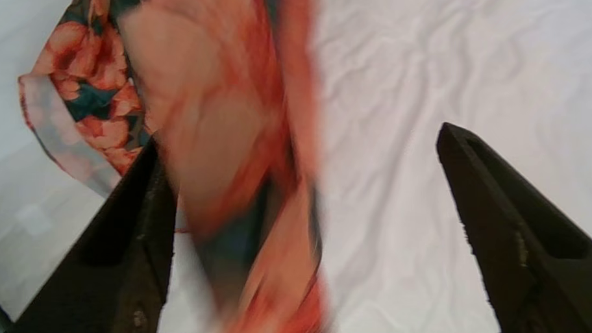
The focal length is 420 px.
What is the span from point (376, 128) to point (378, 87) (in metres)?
0.062

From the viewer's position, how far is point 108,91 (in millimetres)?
585

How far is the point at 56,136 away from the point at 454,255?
1.943ft

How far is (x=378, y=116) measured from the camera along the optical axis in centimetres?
61.7

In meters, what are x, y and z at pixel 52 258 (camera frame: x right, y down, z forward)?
(-0.338, 0.127, 0.568)

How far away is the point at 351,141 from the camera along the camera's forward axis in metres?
0.610

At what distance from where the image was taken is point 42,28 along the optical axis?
0.599m

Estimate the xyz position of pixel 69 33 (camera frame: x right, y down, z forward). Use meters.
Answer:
(-0.321, -0.189, 0.570)

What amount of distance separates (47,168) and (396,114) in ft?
1.677

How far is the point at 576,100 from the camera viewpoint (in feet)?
2.092

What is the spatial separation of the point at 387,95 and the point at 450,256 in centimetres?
24.7

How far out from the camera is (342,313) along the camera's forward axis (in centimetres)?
58.2

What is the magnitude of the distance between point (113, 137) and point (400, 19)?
464 millimetres

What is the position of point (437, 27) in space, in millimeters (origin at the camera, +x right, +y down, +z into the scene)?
(218, -214, 639)

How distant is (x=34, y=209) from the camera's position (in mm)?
574

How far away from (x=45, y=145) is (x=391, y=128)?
1.645 ft

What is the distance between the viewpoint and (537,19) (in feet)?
2.133

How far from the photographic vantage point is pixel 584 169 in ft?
2.055
